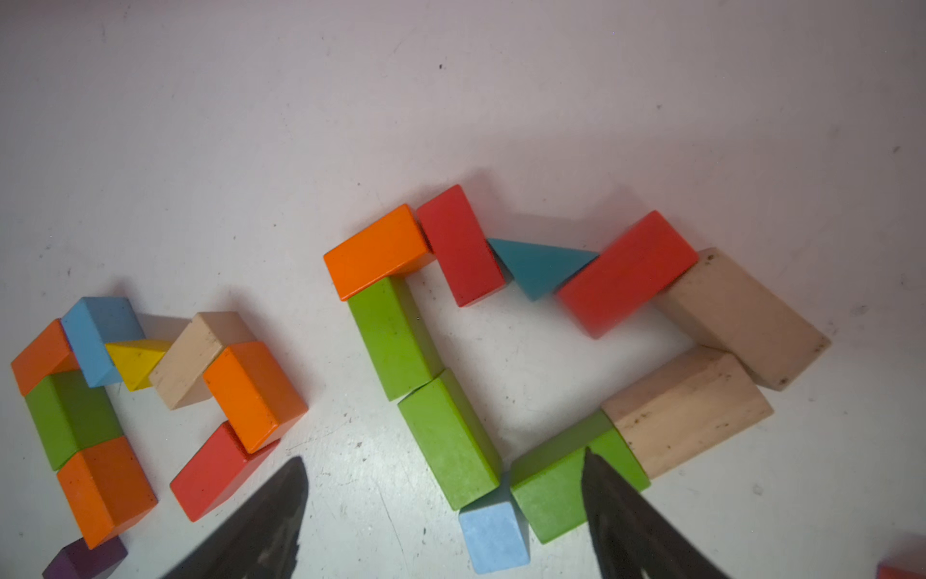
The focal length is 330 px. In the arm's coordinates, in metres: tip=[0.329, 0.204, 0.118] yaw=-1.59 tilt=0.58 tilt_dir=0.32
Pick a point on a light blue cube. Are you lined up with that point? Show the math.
Light blue cube: at (493, 538)
Where the gripper would land: (488, 391)
Error right in the picture ~ 0.005 m
Error up in the picture ~ -0.066 m
Picture right, in the arm's axes = (cos(yaw), sin(yaw)) = (cos(-1.59), sin(-1.59)) = (-0.019, -1.000)
Picture up, in the arm's axes = (-sin(yaw), cos(yaw)) = (1.000, -0.019)
Move = error right * picture right + error up * picture up = 0.005 * (-0.019, -1.000) + (-0.066) * (1.000, -0.019) = (-0.066, -0.004) m
New position = tip + move = (0.329, 0.204) + (-0.066, -0.004) = (0.263, 0.200) m
Distance to move = sqrt((-0.066)**2 + (-0.004)**2) = 0.066 m
Lined up (within 0.02 m)? 0.066 >= 0.02, so no
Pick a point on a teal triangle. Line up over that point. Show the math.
Teal triangle: at (538, 266)
Where the gripper would land: (488, 391)
Error right in the picture ~ 0.030 m
Error up in the picture ~ 0.069 m
Picture right, in the arm's axes = (cos(yaw), sin(yaw)) = (cos(-1.59), sin(-1.59)) = (-0.019, -1.000)
Picture up, in the arm's axes = (-sin(yaw), cos(yaw)) = (1.000, -0.019)
Move = error right * picture right + error up * picture up = 0.030 * (-0.019, -1.000) + 0.069 * (1.000, -0.019) = (0.068, -0.031) m
New position = tip + move = (0.329, 0.204) + (0.068, -0.031) = (0.397, 0.173) m
Distance to move = sqrt(0.068**2 + (-0.031)**2) = 0.075 m
Lined up before moving (within 0.02 m)? 0.075 >= 0.02, so no
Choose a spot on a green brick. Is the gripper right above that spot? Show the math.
Green brick: at (556, 481)
Where the gripper would land: (488, 391)
Error right in the picture ~ 0.038 m
Error up in the picture ~ -0.035 m
Picture right, in the arm's axes = (cos(yaw), sin(yaw)) = (cos(-1.59), sin(-1.59)) = (-0.019, -1.000)
Picture up, in the arm's axes = (-sin(yaw), cos(yaw)) = (1.000, -0.019)
Move = error right * picture right + error up * picture up = 0.038 * (-0.019, -1.000) + (-0.035) * (1.000, -0.019) = (-0.036, -0.037) m
New position = tip + move = (0.329, 0.204) + (-0.036, -0.037) = (0.293, 0.167) m
Distance to move = sqrt((-0.036)**2 + (-0.037)**2) = 0.052 m
Lined up (within 0.02 m)? 0.052 >= 0.02, so no
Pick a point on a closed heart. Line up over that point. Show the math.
Closed heart: at (396, 336)
Where the gripper would land: (488, 391)
Error right in the picture ~ -0.050 m
Error up in the picture ~ 0.033 m
Picture right, in the arm's axes = (cos(yaw), sin(yaw)) = (cos(-1.59), sin(-1.59)) = (-0.019, -1.000)
Picture up, in the arm's axes = (-sin(yaw), cos(yaw)) = (1.000, -0.019)
Move = error right * picture right + error up * picture up = -0.050 * (-0.019, -1.000) + 0.033 * (1.000, -0.019) = (0.034, 0.049) m
New position = tip + move = (0.329, 0.204) + (0.034, 0.049) = (0.363, 0.253) m
Distance to move = sqrt(0.034**2 + 0.049**2) = 0.060 m
Lined up before moving (within 0.02 m)? 0.060 >= 0.02, so no
